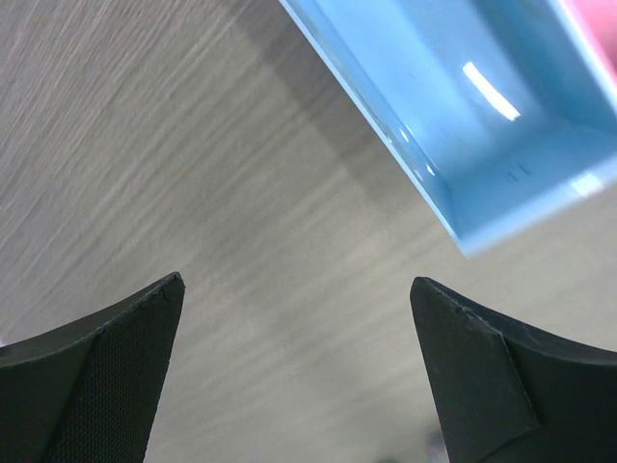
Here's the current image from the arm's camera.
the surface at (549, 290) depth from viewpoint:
236 mm
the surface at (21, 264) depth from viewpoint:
333 mm
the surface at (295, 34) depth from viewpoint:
215 mm
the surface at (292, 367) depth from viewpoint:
306 mm
